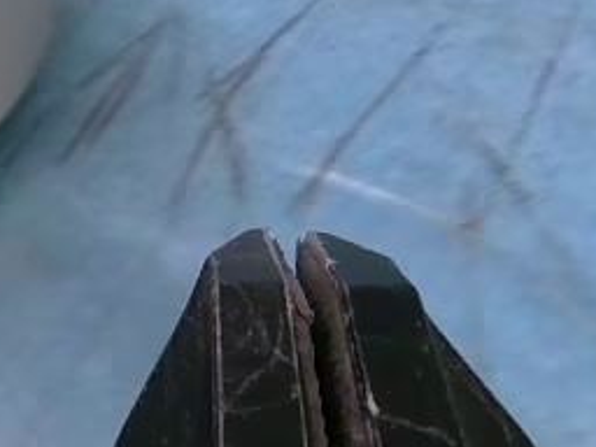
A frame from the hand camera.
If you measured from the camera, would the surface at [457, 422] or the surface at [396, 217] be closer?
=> surface at [457, 422]
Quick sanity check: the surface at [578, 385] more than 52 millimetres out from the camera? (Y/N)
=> Y.
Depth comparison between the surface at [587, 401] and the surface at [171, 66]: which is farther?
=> surface at [171, 66]
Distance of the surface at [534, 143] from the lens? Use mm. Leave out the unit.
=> 152
